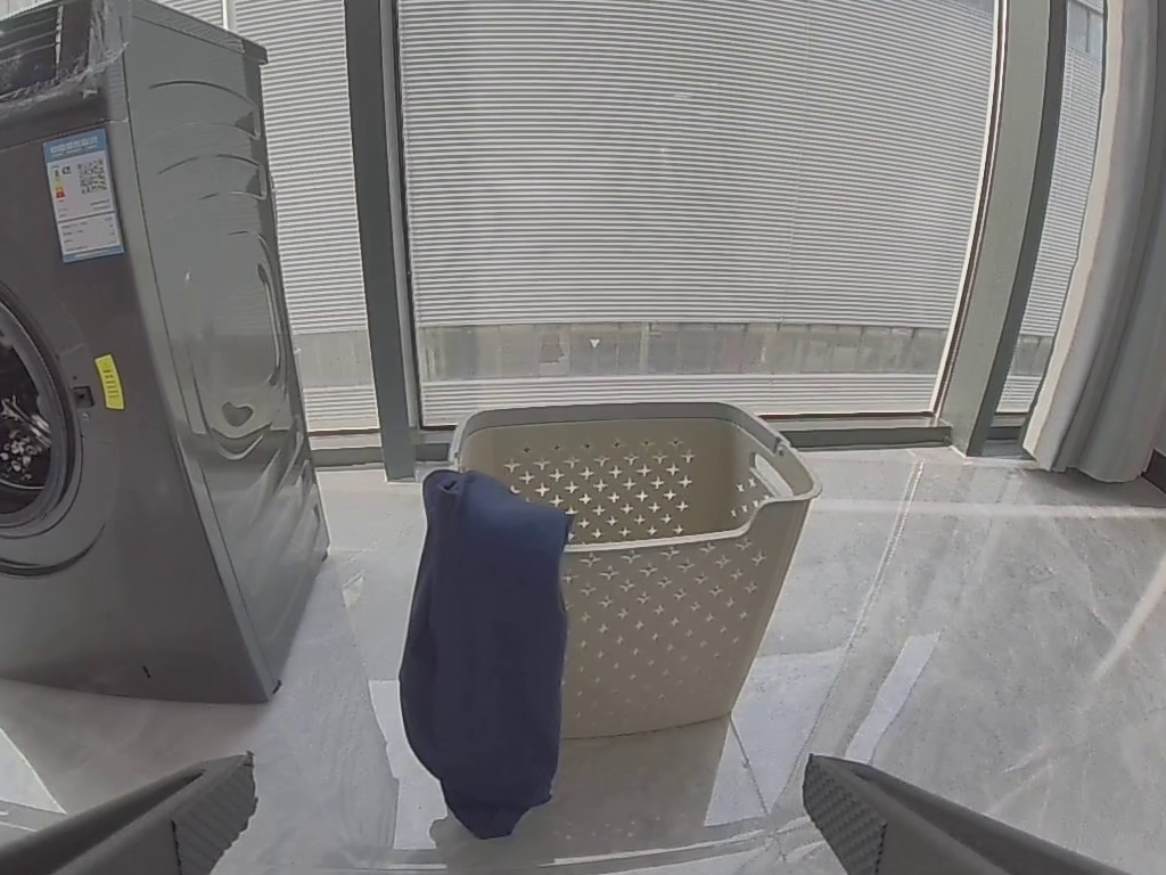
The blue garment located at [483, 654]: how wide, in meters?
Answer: It measures about 0.15 m.
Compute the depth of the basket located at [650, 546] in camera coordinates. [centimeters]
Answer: About 54 cm from the camera.
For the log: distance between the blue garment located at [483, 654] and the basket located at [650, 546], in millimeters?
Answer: That's roughly 185 mm.
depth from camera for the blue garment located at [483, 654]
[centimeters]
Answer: Roughly 53 cm.
